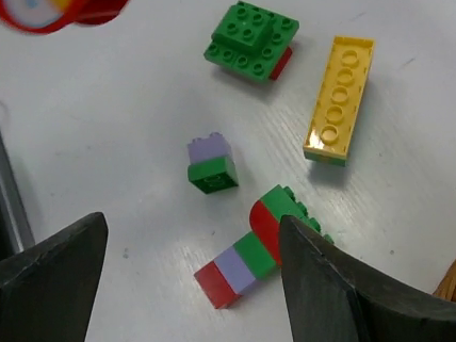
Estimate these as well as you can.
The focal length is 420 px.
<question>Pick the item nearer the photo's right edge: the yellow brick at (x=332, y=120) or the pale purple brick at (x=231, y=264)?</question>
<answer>the yellow brick</answer>
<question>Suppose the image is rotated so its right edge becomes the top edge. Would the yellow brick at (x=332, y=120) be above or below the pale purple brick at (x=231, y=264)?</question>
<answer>above</answer>
